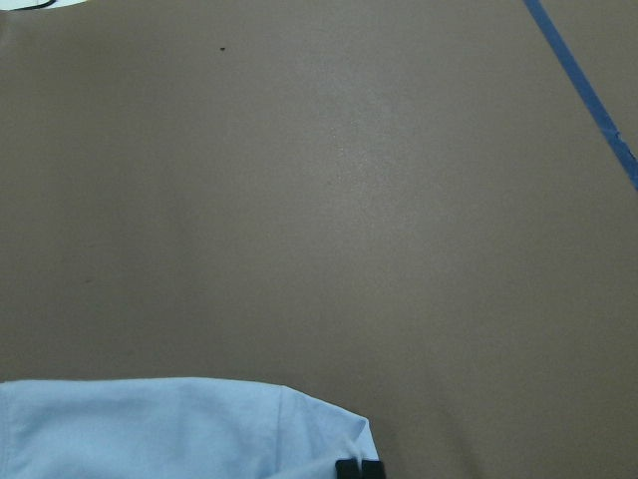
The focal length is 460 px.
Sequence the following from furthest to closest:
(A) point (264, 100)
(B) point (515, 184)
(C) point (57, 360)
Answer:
(A) point (264, 100) → (B) point (515, 184) → (C) point (57, 360)

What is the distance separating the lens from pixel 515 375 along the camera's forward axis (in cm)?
23.9

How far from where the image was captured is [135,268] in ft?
0.879

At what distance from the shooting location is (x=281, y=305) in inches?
10.11

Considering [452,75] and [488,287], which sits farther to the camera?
[452,75]

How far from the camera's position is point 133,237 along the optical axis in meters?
0.274

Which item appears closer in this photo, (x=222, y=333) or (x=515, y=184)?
(x=222, y=333)

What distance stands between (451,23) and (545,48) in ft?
0.214

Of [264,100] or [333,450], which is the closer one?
[333,450]

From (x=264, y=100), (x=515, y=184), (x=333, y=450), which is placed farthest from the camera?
(x=264, y=100)

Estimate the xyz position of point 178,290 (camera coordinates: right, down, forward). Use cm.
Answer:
(-8.0, 3.0, 26.2)

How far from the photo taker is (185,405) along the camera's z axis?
0.241 metres

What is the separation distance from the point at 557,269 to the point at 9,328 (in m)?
0.309

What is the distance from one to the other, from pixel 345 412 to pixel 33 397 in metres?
0.166

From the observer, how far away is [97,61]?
32.0 centimetres

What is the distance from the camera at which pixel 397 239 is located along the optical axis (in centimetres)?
26.7

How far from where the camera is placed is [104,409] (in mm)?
242

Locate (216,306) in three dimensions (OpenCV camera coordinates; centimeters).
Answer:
(-5.8, 3.9, 25.8)

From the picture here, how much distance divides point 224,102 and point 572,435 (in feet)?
0.908

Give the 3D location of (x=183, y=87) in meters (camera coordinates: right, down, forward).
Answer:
(-0.092, -0.101, 0.309)

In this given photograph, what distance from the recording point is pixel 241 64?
1.030ft

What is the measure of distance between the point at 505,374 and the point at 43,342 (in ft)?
0.823

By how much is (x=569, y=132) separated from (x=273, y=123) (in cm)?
18.6
